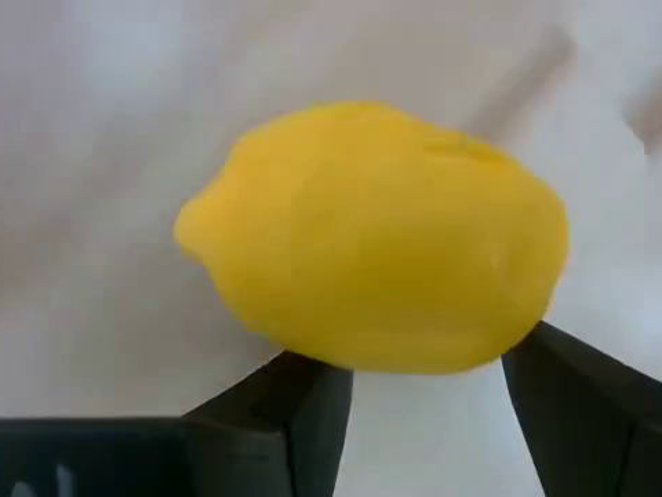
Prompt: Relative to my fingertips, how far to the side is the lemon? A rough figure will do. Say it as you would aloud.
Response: left: one centimetre

